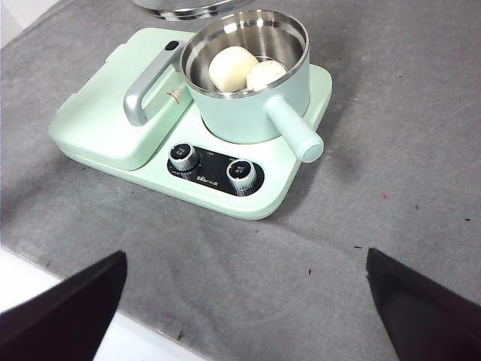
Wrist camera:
Please tell me the depth of the small steamer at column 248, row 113 as seen from the camera.
[A] 21.8 inches [B] 44.1 inches [C] 15.3 inches [D] 31.0 inches
C
